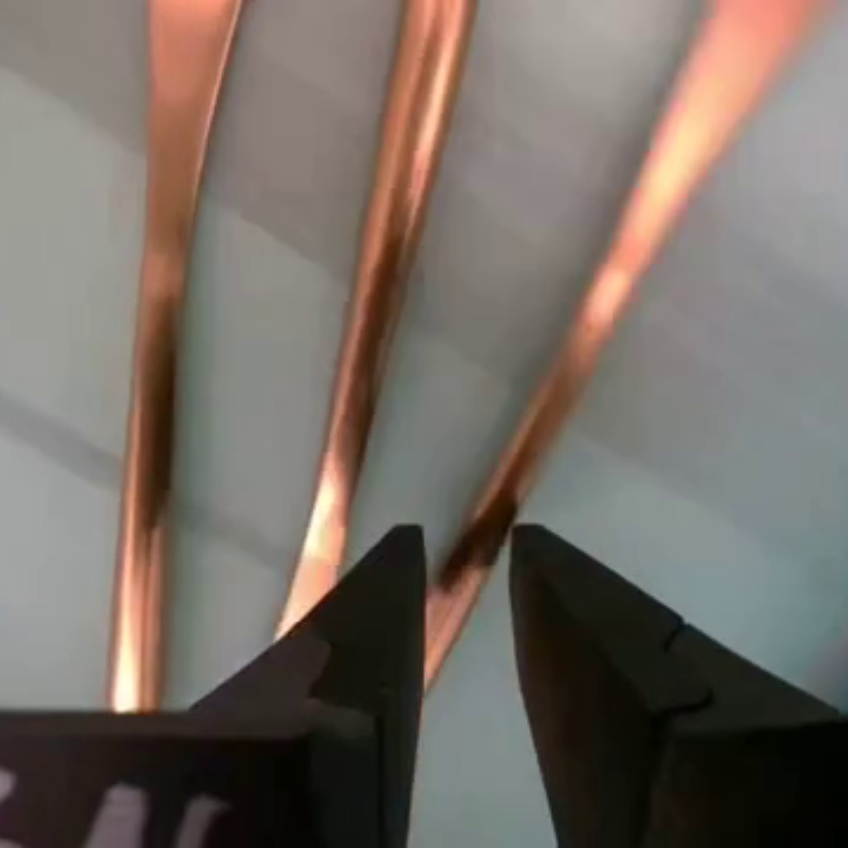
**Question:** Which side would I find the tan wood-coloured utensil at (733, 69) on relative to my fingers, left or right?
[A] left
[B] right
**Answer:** B

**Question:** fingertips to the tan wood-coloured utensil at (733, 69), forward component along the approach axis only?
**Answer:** 1.2 cm

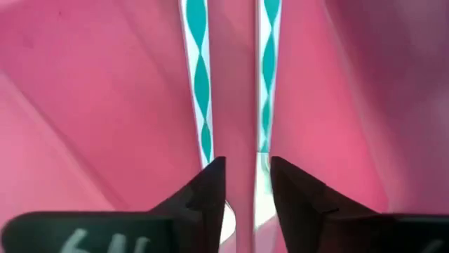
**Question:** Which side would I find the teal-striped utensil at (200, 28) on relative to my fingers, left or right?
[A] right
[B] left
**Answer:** B

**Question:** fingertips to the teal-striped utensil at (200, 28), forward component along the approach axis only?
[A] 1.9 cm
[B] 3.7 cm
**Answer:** B

